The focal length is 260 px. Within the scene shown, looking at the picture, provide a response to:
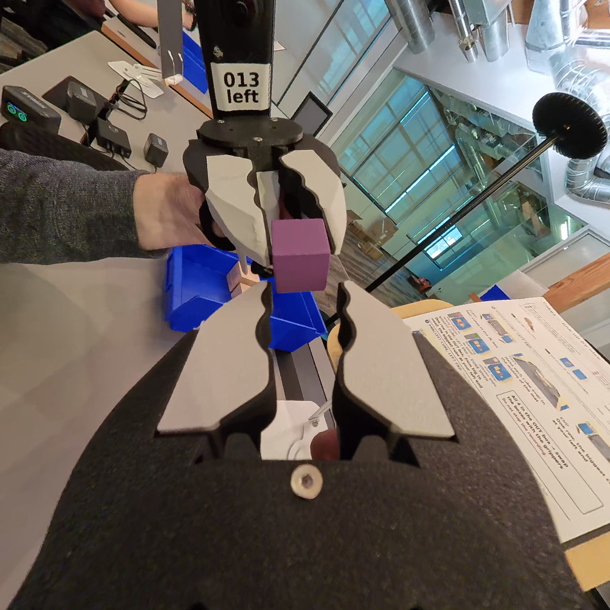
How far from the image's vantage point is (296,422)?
46.3 centimetres

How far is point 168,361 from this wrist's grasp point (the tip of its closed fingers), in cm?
8.2

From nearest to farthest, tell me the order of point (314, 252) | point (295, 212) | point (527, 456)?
1. point (314, 252)
2. point (295, 212)
3. point (527, 456)

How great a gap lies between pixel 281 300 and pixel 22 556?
1.754 ft

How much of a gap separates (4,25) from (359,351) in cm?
336.9

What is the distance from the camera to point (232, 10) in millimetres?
144

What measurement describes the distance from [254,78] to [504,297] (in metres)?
1.587

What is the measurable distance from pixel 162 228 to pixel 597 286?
277.8cm

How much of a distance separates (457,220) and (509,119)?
7.233 feet

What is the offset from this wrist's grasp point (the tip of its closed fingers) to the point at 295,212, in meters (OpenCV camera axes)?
(-0.007, -0.055, 0.037)

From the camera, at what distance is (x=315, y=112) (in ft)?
5.144

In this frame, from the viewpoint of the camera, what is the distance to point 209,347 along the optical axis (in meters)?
0.084

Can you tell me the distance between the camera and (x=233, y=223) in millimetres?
124

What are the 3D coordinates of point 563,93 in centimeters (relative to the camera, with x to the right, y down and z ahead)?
(121.5, -99.2, 120.3)

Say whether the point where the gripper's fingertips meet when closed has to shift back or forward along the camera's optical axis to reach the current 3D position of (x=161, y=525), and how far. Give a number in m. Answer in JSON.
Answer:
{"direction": "back", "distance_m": 0.100}

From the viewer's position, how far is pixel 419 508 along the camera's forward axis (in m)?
0.046

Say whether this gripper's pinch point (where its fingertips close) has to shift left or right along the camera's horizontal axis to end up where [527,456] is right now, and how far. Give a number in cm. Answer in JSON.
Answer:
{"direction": "right", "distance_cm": 25.7}

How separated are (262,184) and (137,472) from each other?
0.595ft

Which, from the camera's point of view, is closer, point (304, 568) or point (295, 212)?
point (304, 568)

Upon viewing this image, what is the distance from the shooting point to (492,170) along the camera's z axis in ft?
15.352

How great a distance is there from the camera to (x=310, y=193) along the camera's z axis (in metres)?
0.139

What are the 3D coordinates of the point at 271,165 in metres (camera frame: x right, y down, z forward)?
(-0.024, -0.100, 0.184)

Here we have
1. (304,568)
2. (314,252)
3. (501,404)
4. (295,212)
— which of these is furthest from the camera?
(501,404)

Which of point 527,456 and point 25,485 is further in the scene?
point 527,456

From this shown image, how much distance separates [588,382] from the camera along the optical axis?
0.372m

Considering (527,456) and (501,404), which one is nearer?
(527,456)

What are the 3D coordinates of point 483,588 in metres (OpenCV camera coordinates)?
(0.026, 0.042, 0.038)
